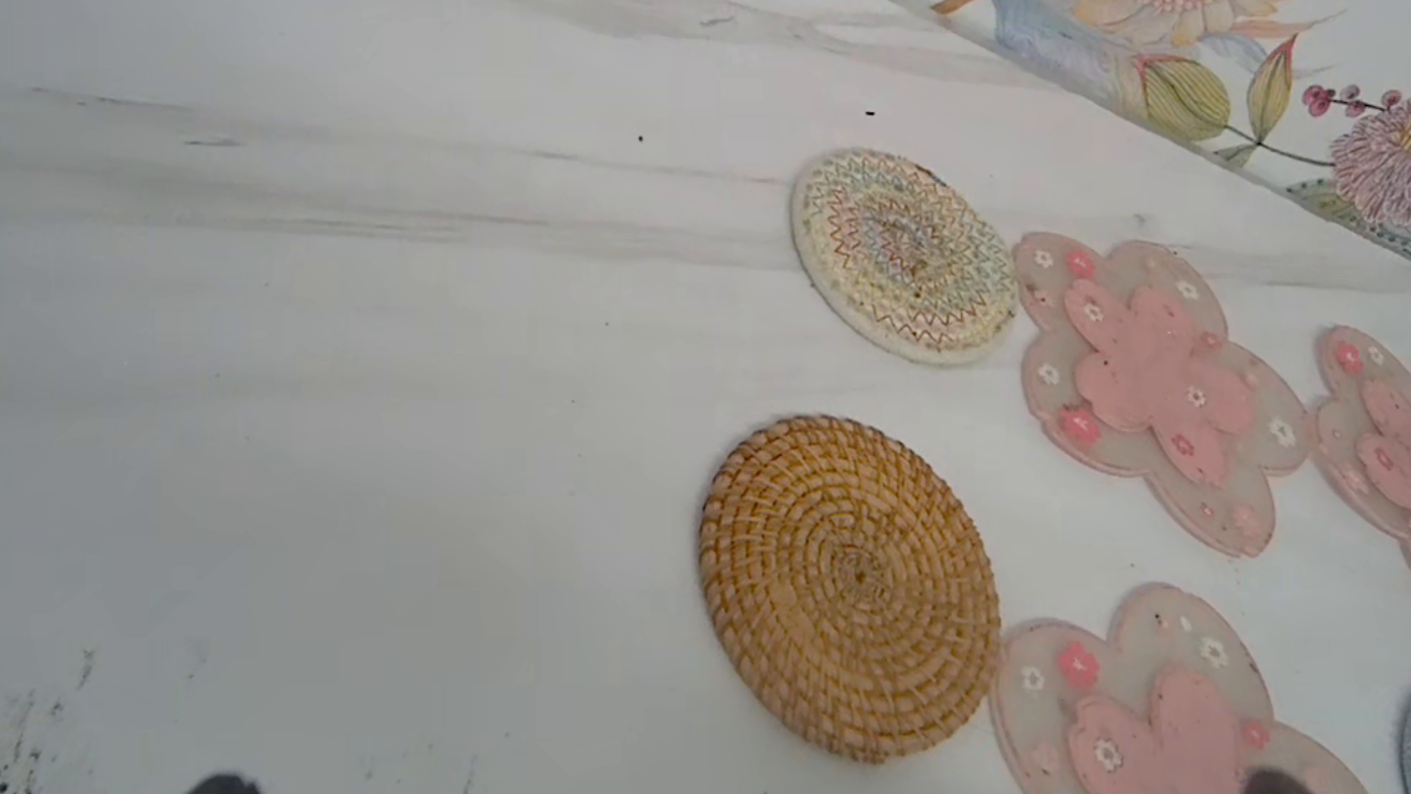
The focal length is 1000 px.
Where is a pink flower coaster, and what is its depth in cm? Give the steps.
Position in the image: (1162, 402)
Edges: (1020, 288), (1295, 467)
Size in the image = sqrt((1295 - 1020)^2 + (467 - 288)^2) = 328 px
Real size: about 14.3 cm
Depth = focal length * real size / size in the image = 1000 * 14.3 / 328 = 43.6 cm
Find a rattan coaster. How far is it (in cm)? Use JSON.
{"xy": [846, 563], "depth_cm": 32.9}
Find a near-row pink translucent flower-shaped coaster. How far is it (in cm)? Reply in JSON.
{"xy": [1132, 722], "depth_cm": 33.8}
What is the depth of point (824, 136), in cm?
45.5
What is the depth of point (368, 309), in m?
0.32
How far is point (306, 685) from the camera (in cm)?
25.2
